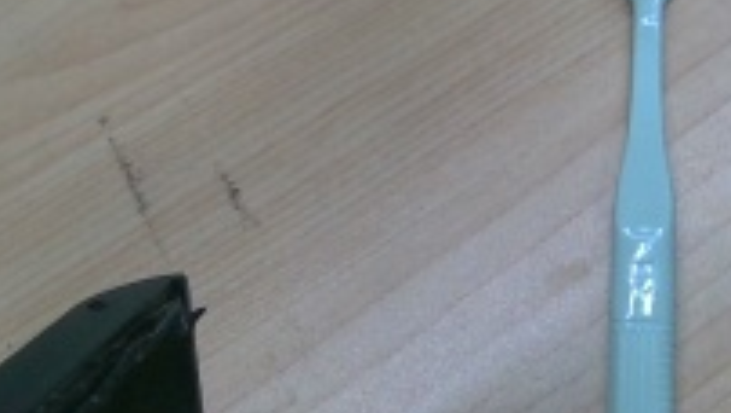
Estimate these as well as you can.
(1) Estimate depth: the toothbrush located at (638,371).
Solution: 146 millimetres.
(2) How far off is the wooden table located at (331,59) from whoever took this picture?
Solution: 192 millimetres.
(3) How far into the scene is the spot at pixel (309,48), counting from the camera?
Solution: 195 millimetres.
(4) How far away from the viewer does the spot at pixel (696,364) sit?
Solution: 146 millimetres.
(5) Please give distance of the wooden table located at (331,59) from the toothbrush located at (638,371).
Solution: 101 millimetres.
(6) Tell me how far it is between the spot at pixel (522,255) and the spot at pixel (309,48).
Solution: 73 millimetres.
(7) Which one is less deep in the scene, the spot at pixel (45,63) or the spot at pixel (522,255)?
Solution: The spot at pixel (522,255).
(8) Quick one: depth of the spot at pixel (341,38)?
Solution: 193 millimetres.
